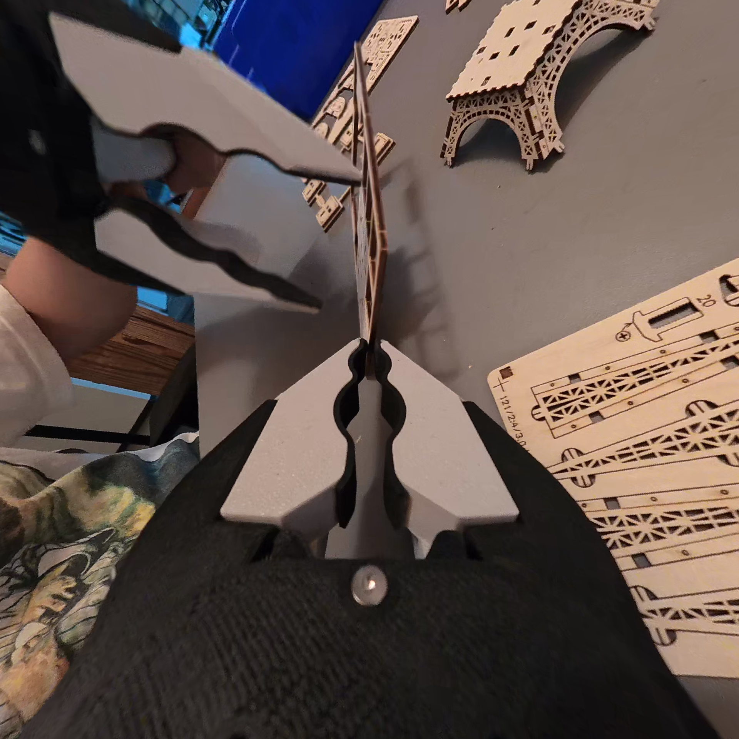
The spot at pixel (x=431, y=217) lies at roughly 18.3cm from the camera.
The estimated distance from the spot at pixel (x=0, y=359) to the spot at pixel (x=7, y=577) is 19.1cm.
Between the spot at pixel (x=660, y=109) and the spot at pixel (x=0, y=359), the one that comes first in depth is the spot at pixel (x=660, y=109).
